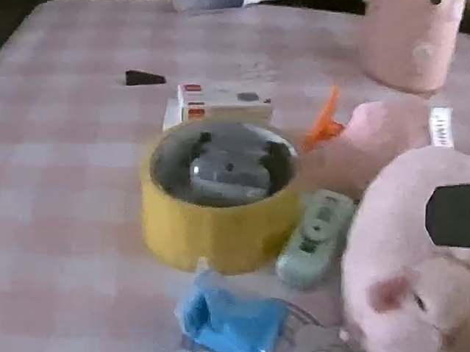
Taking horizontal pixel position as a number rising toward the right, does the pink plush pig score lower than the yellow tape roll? No.
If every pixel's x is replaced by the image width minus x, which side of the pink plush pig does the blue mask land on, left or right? Right.
